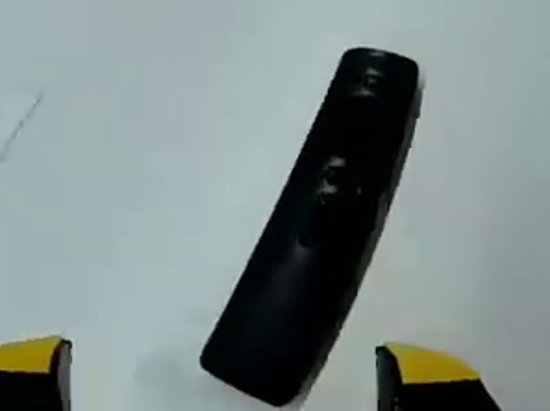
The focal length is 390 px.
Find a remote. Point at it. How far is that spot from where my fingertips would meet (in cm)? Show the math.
Where the fingertips would meet: at (221, 300), depth ≈ 12.4 cm
Remote: at (317, 224), depth ≈ 14.4 cm
Forward = object depth − fingertip depth = 14.4 − 12.4 = 2.0 cm
Right of the fingertips ≈ 3.6 cm
Down from the fingertips ≈ -2.2 cm
Distance = √(forward² + right² + down²) = √(2.0² + 3.6² + (-2.2)²) = 4.7 cm
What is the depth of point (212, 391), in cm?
13.4
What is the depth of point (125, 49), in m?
0.248
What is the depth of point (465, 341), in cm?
11.5
